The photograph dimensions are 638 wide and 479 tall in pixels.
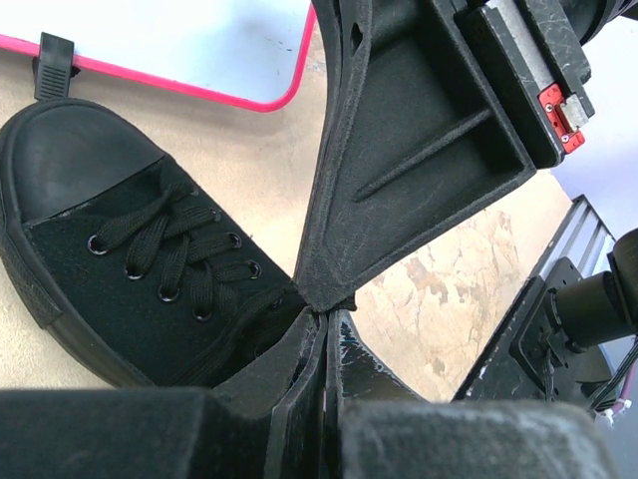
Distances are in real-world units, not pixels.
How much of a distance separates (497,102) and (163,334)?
15.2 cm

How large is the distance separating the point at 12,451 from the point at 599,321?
442mm

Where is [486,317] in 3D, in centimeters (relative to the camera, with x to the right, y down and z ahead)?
(15.0, 7.0, 37.0)

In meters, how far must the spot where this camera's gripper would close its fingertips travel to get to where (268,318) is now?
0.047

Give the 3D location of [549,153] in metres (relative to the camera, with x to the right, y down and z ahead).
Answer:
(0.066, -0.025, 0.118)

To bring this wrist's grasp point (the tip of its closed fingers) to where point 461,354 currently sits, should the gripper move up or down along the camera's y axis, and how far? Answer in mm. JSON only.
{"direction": "down", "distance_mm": 64}

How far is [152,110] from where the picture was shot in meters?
0.269

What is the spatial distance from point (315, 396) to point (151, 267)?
0.122 meters

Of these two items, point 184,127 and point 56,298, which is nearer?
point 56,298

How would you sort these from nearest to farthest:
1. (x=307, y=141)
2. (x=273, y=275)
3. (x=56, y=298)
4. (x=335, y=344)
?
1. (x=335, y=344)
2. (x=56, y=298)
3. (x=273, y=275)
4. (x=307, y=141)

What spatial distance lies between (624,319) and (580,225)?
269 mm

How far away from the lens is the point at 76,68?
0.745 ft

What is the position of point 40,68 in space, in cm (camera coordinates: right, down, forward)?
(-12.8, -7.9, 20.6)

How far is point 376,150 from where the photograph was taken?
0.420ft

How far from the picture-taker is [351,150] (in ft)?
0.417

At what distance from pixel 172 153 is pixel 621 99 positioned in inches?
23.09

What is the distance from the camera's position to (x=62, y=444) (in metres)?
0.032

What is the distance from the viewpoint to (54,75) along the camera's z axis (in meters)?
0.209

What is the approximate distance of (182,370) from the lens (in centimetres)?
17.8

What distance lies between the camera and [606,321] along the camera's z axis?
14.38 inches

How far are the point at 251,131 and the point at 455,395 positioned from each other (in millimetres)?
243

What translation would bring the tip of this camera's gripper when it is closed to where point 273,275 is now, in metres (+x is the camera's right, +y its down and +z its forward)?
(-0.024, -0.009, 0.054)

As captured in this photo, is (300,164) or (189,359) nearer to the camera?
(189,359)

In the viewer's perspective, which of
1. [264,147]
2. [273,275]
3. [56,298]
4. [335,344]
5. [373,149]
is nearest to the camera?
[335,344]

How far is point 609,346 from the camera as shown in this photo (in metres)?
0.456

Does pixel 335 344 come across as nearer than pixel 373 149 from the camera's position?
Yes

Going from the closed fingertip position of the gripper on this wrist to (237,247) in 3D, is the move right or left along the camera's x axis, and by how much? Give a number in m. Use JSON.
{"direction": "left", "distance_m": 0.040}
